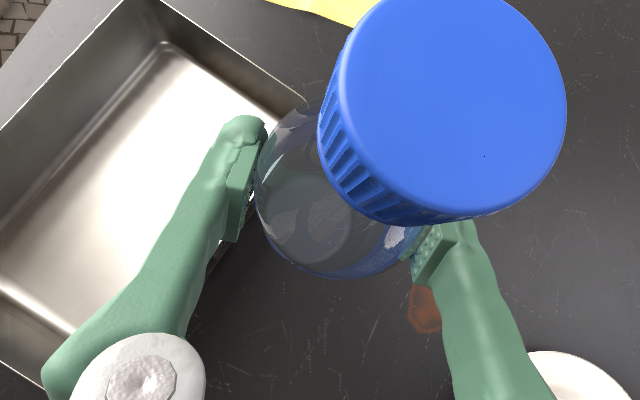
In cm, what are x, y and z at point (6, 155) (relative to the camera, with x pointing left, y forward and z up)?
(21.8, 24.3, 3.1)

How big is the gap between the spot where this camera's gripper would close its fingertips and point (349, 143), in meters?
0.093

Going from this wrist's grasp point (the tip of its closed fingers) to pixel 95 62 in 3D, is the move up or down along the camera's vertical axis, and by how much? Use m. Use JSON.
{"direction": "up", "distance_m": 0.095}

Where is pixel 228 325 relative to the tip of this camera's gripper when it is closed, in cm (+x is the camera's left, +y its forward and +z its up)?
(8.3, 15.5, -11.4)

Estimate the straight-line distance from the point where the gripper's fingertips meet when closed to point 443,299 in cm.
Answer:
5.8

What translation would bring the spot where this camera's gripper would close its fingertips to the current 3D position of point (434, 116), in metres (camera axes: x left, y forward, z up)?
(-0.007, -0.092, 0.001)

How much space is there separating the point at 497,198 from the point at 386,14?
0.088ft

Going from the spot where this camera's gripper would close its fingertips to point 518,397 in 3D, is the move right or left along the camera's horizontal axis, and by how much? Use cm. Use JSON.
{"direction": "right", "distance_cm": 3.2}

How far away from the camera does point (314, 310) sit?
0.991 feet

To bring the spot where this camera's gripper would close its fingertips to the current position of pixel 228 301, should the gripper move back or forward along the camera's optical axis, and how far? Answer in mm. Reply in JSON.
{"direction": "forward", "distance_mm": 158}

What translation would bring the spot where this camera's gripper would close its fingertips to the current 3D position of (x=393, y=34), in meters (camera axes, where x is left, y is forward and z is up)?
(-0.002, -0.091, 0.012)

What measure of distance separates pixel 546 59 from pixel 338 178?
3.2cm

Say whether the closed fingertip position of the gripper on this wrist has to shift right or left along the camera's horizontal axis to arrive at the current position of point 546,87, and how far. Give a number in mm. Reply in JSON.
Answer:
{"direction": "right", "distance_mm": 23}

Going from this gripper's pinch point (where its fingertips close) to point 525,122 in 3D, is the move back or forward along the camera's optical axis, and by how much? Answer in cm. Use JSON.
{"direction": "back", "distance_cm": 9.0}

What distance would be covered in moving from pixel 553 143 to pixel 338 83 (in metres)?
0.029

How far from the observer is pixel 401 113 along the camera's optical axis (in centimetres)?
4.3

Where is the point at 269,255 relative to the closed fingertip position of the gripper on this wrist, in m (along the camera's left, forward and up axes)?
(0.051, 0.168, -0.057)

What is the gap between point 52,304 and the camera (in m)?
0.274

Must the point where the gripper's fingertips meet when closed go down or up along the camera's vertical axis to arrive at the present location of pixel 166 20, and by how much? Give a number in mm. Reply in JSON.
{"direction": "up", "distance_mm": 135}

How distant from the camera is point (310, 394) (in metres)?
0.292
